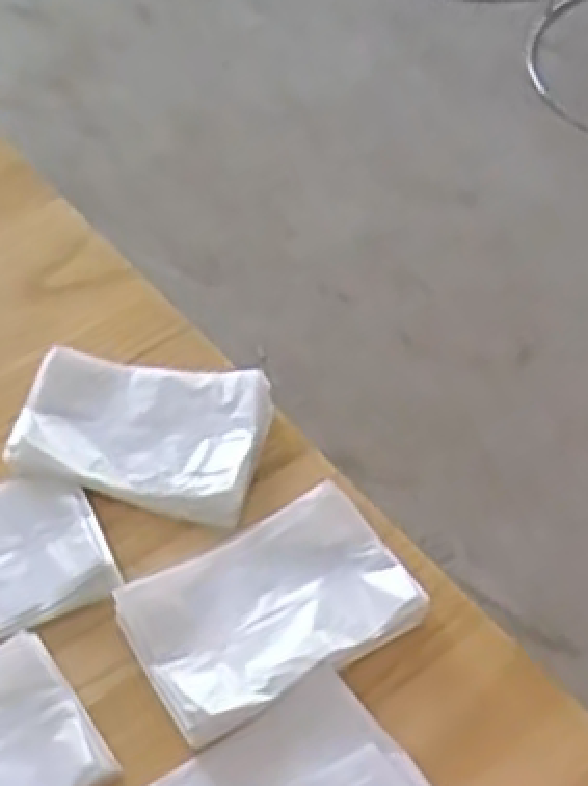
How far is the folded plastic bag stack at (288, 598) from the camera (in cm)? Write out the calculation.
Edge pixels: (149, 679), (385, 546)
Physical size ~ 13.1 cm
Size in pixels = sqrt((385 - 149)**2 + (679 - 546)**2) = 271 px
Focal length ~ 1180 px
Distance = focal length * physical size / size in pixels = 1180 * 13.1 / 271 = 57.0 cm
